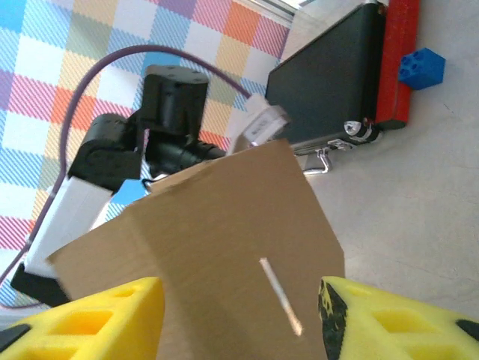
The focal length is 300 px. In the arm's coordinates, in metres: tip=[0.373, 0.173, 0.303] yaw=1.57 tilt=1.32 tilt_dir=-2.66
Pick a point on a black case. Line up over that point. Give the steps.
Black case: pixel (330, 82)
Spot straight below the gripper: right of the picture
Gap right in the picture ≈ -0.107 m
Gap up in the picture ≈ 0.352 m
Picture right, in the arm's axes = (cos(yaw), sin(yaw)) = (cos(1.57), sin(1.57)) = (0.001, 1.000)
Picture up, in the arm's axes = (-sin(yaw), cos(yaw)) = (-1.000, 0.001)
Move = gap right * picture right + gap up * picture up = -0.107 * (0.001, 1.000) + 0.352 * (-1.000, 0.001) = (-0.352, -0.107) m
New position = tip + move = (0.373, 0.173) + (-0.352, -0.107) = (0.021, 0.066) m
Distance to move = sqrt((-0.352)^2 + (-0.107)^2) = 0.368 m
Already lined up (within 0.02 m)? 0.368 >= 0.02, so no
